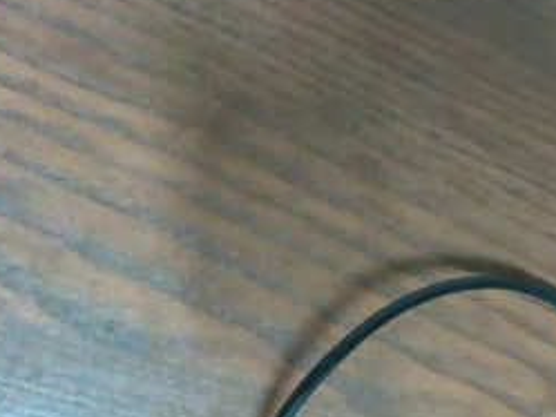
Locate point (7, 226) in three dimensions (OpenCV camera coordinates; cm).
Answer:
(-7.5, 0.5, 22.9)

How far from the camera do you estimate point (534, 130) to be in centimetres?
25.1

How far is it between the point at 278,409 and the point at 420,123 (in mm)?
105

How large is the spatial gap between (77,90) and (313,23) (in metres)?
0.076

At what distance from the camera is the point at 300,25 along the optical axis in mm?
245

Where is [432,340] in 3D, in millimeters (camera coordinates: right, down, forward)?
(52, 44, 239)

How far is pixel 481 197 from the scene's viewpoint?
0.246 meters

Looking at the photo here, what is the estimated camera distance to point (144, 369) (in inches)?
9.01

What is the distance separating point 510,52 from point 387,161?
0.062m

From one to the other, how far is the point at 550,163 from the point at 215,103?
11.8 centimetres

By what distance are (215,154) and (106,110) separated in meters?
0.034

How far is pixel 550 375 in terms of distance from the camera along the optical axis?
9.54 inches

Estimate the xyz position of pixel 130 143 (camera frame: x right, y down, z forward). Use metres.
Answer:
(-0.043, -0.019, 0.235)

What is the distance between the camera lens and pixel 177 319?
0.231 m

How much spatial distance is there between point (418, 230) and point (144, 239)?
0.285 ft

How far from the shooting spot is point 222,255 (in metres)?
0.235

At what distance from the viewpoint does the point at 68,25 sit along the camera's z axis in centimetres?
23.7

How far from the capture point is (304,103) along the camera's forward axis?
0.242 m
